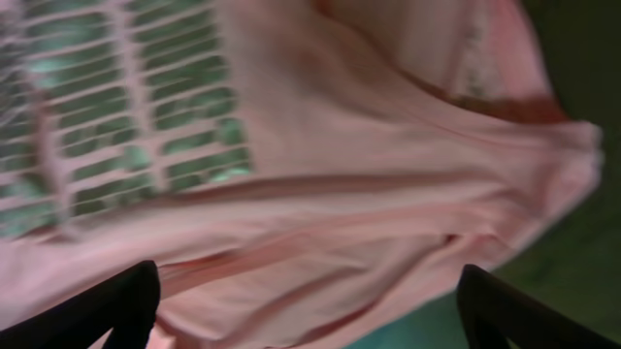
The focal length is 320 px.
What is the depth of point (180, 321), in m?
0.230
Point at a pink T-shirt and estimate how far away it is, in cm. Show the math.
Pixel: (331, 184)
Edges: (41, 174), (598, 174)
Size in pixels = 598 - 41 = 557 px
Real size: about 38.7 cm
Depth = focal length * real size / size in pixels = 320 * 38.7 / 557 = 22.2 cm
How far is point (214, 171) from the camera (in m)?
0.221
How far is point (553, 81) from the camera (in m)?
0.204
